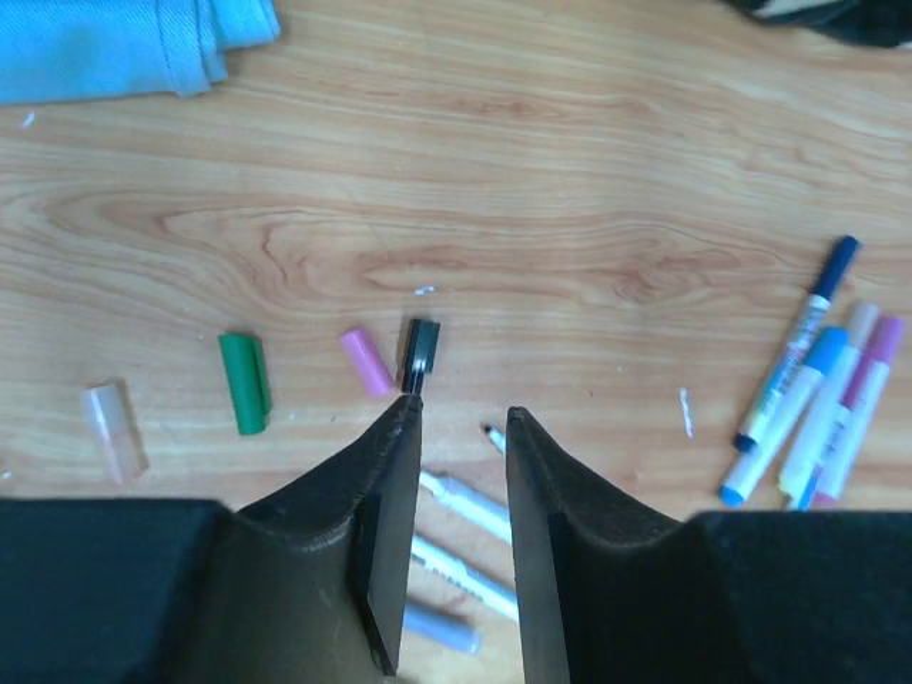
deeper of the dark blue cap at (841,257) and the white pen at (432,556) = The dark blue cap
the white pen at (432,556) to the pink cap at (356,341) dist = 4.0 in
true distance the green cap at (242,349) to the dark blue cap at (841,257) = 12.8 in
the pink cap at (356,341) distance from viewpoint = 9.3 in
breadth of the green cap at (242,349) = 0.6 in
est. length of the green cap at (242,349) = 1.6 in
